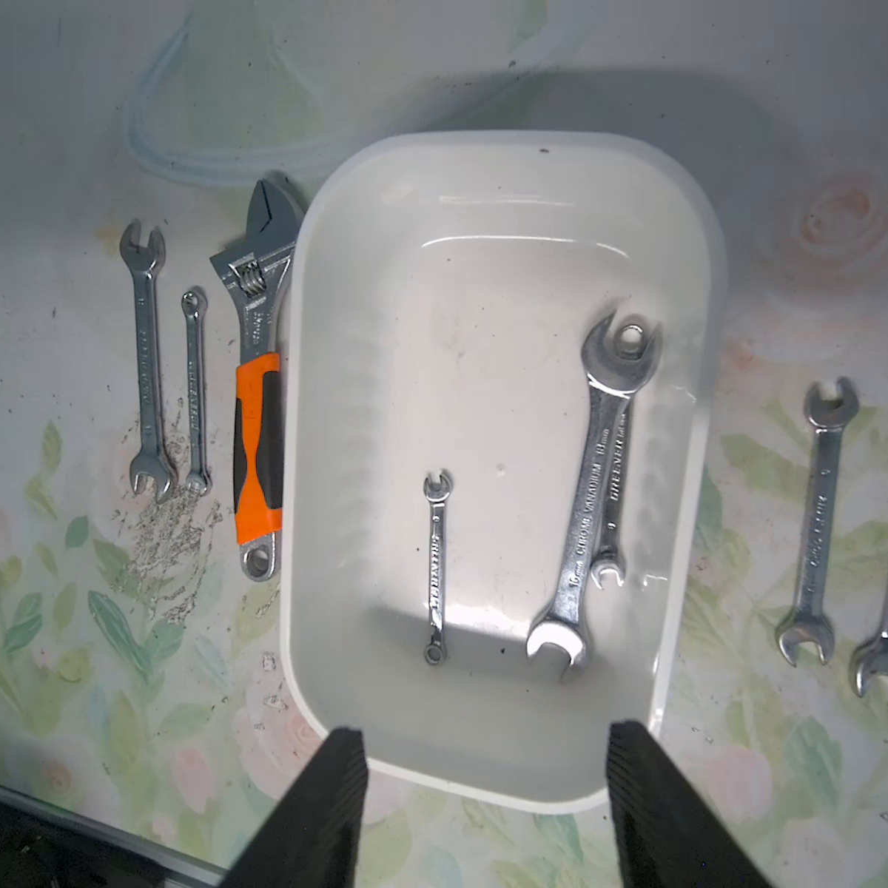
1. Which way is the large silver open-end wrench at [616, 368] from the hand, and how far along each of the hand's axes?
Right by 7.0 centimetres / up by 1.4 centimetres / forward by 17.3 centimetres.
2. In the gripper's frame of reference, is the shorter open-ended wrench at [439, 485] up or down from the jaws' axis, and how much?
Down by 4.6 centimetres.
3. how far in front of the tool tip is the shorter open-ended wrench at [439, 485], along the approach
About 17.0 centimetres.
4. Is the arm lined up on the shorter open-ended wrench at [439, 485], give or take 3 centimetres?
No.
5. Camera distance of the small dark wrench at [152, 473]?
About 31.3 centimetres.
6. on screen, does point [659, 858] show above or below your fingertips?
Below.
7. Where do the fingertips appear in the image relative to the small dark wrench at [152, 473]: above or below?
Below.
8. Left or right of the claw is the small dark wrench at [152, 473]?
Left.
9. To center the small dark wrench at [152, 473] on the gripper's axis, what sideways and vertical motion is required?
Left by 20.0 centimetres / down by 6.2 centimetres.
